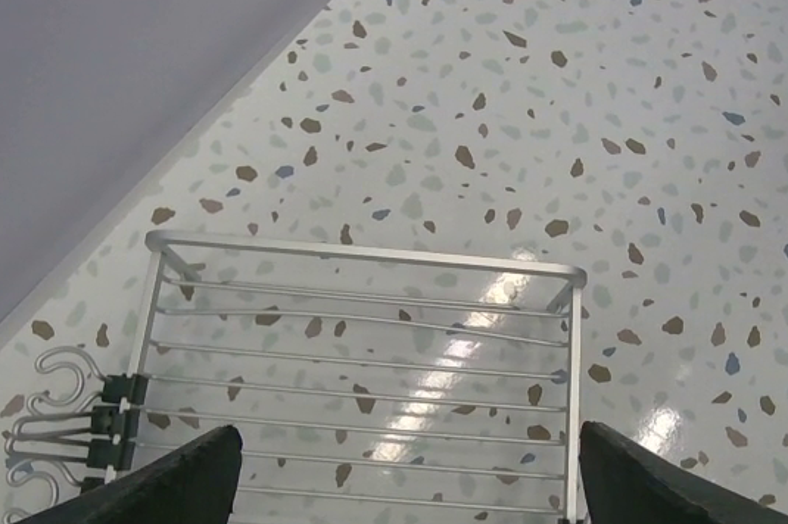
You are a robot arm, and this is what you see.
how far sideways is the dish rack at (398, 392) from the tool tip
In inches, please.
left 1 inch

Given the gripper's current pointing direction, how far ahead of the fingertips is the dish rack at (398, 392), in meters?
0.19 meters

